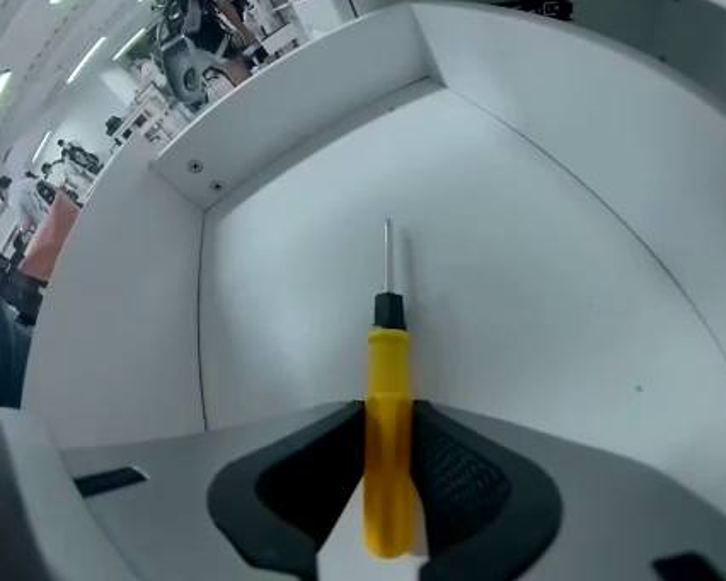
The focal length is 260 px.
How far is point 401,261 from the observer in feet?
0.514

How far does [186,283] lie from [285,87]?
20.1 cm

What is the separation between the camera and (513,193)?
0.463 feet

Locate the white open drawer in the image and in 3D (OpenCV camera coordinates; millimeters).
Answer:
(566, 305), at (105, 9, 109)

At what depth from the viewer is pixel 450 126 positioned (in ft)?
0.584

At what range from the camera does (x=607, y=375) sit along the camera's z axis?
0.090 m

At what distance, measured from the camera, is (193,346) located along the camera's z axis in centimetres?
20.1

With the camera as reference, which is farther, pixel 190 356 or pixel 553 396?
pixel 190 356

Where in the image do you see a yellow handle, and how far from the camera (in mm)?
(387,435), 103 mm

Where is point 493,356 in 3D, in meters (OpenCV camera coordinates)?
(0.065, 0.034, 0.118)

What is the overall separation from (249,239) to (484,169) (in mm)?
201

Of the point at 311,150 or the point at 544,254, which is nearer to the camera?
the point at 544,254

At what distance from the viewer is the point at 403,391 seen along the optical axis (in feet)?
0.355

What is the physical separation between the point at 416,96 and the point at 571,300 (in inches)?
8.68

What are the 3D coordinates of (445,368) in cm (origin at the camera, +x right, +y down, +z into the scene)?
(4.2, 4.1, 12.6)

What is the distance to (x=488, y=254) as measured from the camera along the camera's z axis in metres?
0.136

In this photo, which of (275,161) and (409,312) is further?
(275,161)

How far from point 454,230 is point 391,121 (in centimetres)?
13.1

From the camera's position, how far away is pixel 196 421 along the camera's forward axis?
173 mm
